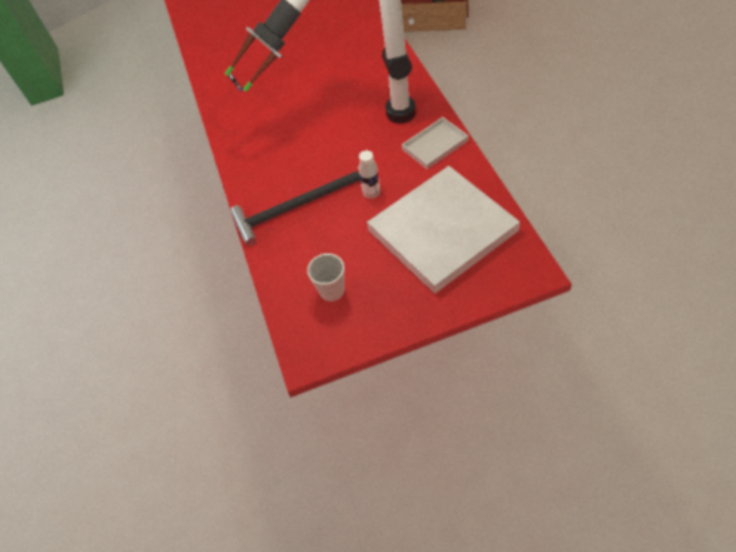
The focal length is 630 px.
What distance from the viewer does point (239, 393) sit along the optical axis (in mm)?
2130

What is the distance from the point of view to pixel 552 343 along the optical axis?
2113 mm

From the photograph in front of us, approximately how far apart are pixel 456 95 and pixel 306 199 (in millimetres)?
1561

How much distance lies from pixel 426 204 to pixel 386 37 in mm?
391

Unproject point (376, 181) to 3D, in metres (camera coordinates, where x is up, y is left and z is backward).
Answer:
(0.219, -0.019, -1.463)

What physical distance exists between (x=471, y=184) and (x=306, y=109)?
532mm

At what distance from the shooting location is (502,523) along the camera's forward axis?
1.823 m

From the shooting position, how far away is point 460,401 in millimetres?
2036

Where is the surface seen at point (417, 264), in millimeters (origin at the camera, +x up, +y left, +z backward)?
(24, -106, -1344)

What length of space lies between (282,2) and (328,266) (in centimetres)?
59.4

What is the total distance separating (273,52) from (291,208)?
1.162 feet

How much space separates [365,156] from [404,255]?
9.64 inches

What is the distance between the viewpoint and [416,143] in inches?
62.25

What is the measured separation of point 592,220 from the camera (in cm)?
237.0

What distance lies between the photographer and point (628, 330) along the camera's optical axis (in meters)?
2.112

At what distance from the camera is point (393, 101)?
159.1 centimetres

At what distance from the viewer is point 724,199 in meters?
2.359

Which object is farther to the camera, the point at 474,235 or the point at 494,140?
the point at 494,140

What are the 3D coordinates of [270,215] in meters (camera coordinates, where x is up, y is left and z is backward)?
(0.142, 0.229, -1.481)
